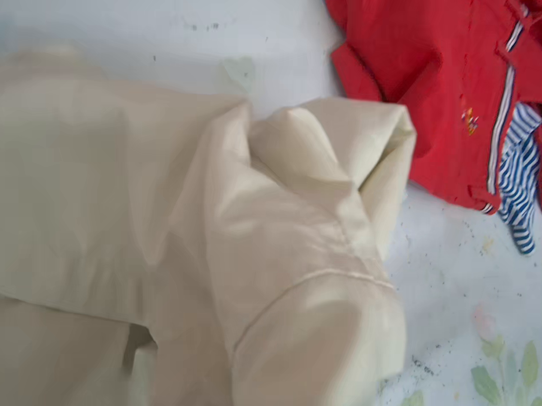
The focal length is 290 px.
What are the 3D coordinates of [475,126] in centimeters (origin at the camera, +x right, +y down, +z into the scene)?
(23.9, -8.3, 32.5)

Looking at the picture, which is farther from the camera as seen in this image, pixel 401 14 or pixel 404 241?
pixel 404 241

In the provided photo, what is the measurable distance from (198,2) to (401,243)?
312 millimetres

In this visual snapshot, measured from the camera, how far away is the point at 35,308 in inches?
7.67

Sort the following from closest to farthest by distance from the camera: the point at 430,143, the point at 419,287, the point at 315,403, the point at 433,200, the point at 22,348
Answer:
the point at 315,403, the point at 22,348, the point at 430,143, the point at 419,287, the point at 433,200

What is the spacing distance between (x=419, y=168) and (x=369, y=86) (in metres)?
0.096

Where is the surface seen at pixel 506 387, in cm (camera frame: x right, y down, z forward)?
(27.0, 19.7, 31.7)

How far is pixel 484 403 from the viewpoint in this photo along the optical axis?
30.1 centimetres

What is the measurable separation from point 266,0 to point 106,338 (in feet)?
1.093

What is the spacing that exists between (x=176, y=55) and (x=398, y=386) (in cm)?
35.6

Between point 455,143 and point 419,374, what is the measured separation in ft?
0.719

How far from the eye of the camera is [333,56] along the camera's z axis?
31.8cm

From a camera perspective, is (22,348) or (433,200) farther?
(433,200)

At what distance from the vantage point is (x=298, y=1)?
332mm

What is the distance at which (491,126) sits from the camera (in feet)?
1.101

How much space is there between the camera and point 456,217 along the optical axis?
34.7 cm

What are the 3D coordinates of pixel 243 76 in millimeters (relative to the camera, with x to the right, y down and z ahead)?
(-26, -117, 287)

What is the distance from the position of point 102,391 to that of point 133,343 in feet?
0.100

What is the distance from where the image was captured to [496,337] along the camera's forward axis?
328 mm

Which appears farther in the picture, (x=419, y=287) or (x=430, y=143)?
(x=419, y=287)

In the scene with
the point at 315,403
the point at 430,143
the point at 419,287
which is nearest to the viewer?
the point at 315,403

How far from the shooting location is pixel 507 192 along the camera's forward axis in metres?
0.372

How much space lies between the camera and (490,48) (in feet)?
1.078
